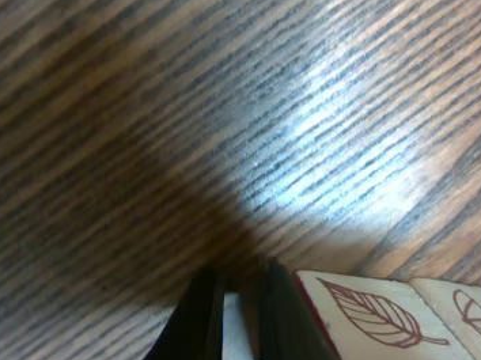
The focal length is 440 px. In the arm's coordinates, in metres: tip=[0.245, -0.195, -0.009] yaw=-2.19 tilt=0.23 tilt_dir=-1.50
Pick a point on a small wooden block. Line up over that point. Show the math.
Small wooden block: at (390, 337)
Where the gripper would land: (230, 282)
Error right in the image: about 0.028 m
Error up in the image: about -0.001 m
Image right, in the arm's axes = (cos(yaw), sin(yaw)) = (cos(-2.19), sin(-2.19)) = (-0.580, -0.814)
Image up, in the arm's axes = (-sin(yaw), cos(yaw)) = (0.814, -0.580)
Move = error right * image right + error up * image up = 0.028 * (-0.580, -0.814) + (-0.001) * (0.814, -0.580) = (-0.017, -0.022) m
Target = tip + move = (0.245, -0.195) + (-0.017, -0.022) = (0.228, -0.217) m
Length of the move = sqrt((-0.017)^2 + (-0.022)^2) = 0.028 m
Already lined up (within 0.02 m)? 0.028 >= 0.02, so no
